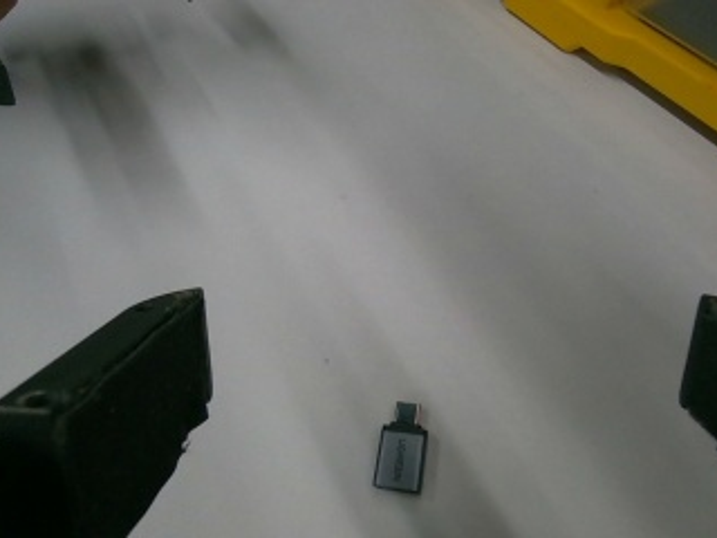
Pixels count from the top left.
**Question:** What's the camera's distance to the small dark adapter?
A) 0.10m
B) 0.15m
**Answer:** B

